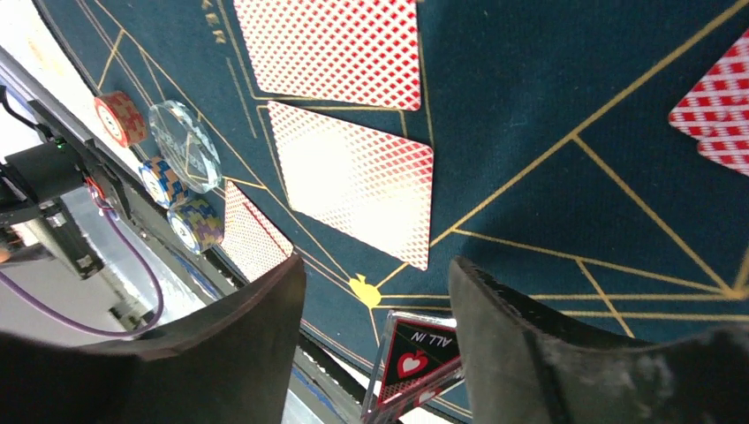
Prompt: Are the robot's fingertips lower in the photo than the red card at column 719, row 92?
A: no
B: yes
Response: B

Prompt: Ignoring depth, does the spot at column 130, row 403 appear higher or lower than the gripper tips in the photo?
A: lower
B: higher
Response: A

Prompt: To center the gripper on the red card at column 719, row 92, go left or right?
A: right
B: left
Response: A

